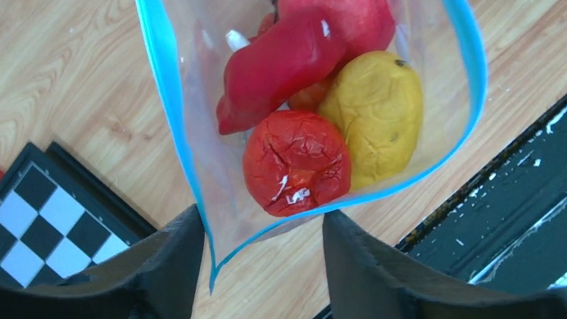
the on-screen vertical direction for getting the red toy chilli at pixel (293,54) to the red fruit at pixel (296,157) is down
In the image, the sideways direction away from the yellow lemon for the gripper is left.
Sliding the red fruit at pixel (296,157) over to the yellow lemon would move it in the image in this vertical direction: up.
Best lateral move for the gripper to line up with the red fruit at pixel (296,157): right.
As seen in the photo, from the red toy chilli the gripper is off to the left.
